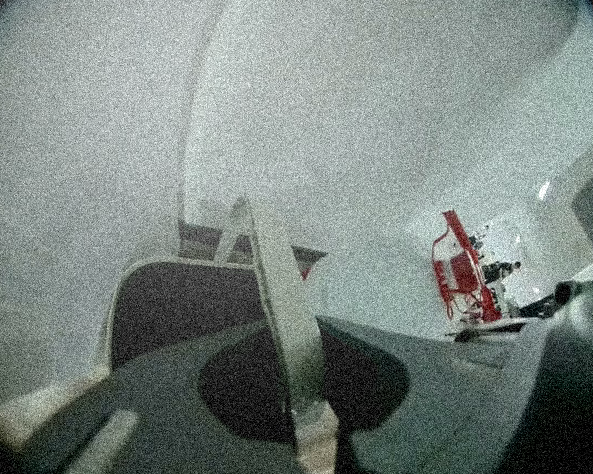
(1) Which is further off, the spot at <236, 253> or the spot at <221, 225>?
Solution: the spot at <236, 253>
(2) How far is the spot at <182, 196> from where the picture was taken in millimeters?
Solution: 286 millimeters
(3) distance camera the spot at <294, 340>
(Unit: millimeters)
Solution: 75 millimeters
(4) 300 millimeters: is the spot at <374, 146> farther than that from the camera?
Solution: no
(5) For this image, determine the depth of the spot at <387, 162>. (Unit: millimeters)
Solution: 249 millimeters
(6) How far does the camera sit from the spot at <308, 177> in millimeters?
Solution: 277 millimeters
